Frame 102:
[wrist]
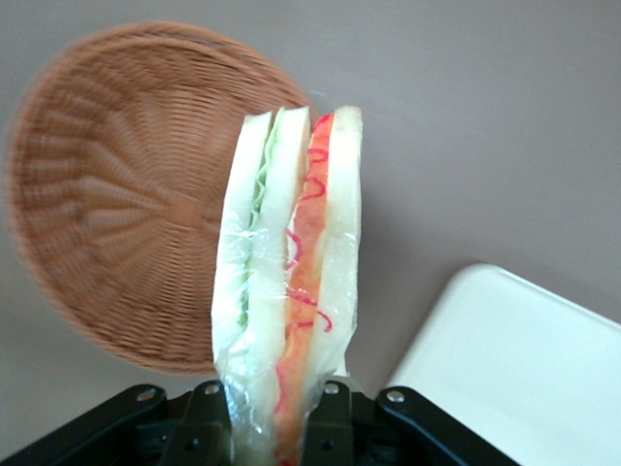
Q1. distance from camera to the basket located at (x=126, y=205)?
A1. It's 35.2 centimetres away.

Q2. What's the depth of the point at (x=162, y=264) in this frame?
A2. 36.4 centimetres or so.

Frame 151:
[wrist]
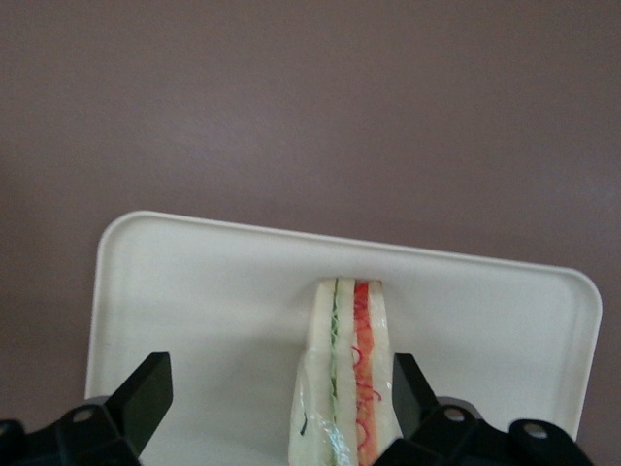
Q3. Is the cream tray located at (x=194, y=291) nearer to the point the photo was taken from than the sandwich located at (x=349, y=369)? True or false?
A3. false

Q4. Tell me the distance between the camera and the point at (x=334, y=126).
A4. That's 27.7 centimetres.

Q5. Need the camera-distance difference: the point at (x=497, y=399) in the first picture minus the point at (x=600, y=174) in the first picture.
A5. Roughly 5.7 centimetres.

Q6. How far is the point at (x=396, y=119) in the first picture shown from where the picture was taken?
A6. Maybe 32.5 centimetres.

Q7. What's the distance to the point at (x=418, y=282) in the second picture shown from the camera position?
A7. Close to 28.8 centimetres.

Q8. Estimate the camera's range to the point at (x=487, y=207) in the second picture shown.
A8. I'd estimate 28.6 centimetres.

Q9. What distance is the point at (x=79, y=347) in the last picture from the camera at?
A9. The point at (x=79, y=347) in the last picture sits about 28.4 centimetres away.

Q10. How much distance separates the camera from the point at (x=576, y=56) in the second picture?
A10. Depth: 28.0 centimetres.

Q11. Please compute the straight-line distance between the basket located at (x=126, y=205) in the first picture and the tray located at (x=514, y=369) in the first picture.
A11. I'd say 40.8 centimetres.

